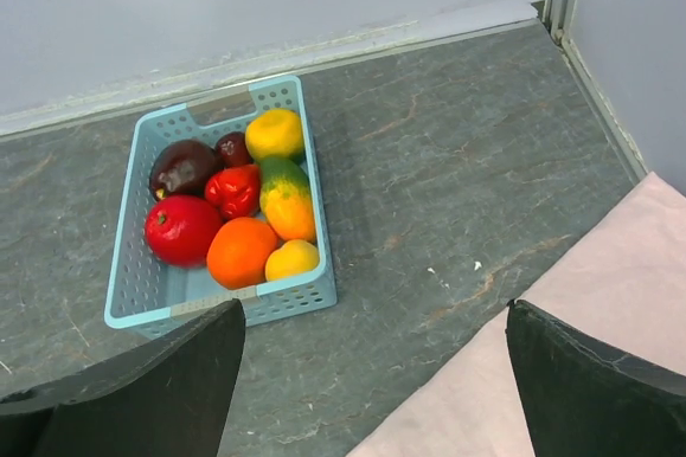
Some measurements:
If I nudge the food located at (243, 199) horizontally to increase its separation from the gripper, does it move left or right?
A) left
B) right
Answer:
A) left
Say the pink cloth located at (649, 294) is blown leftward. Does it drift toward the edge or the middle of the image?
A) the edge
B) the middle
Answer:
B) the middle
